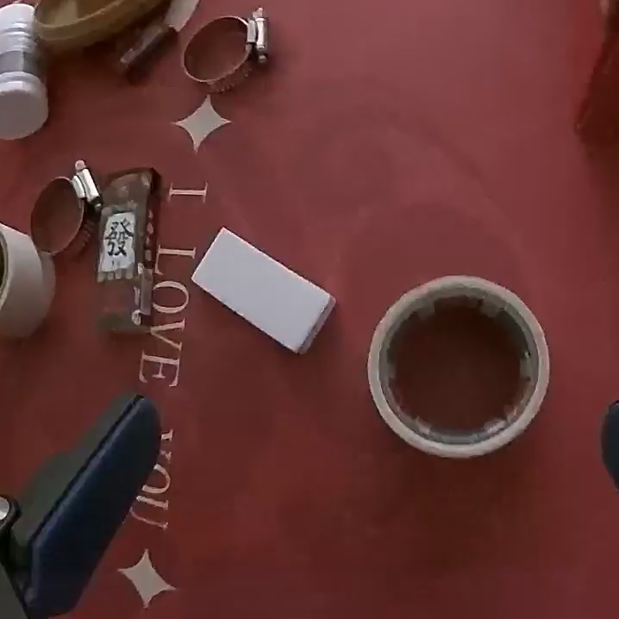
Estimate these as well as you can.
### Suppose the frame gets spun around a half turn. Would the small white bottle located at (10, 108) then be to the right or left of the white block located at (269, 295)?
right

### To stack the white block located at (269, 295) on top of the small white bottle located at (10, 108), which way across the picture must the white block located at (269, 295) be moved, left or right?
left

